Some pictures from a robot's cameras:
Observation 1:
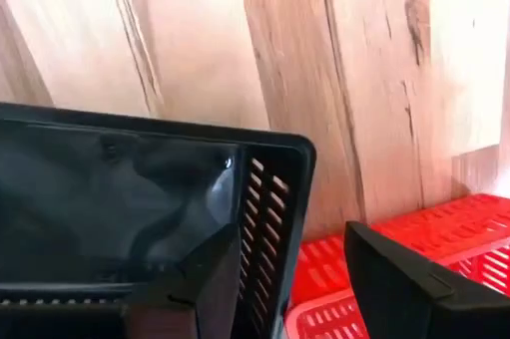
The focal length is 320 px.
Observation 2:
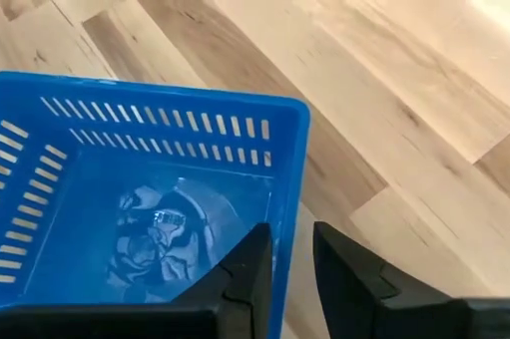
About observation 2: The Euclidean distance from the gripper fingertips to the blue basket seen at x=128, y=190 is 11.2 cm.
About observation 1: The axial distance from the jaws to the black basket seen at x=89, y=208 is 4.4 cm.
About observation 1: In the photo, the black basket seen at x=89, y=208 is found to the left of the gripper.
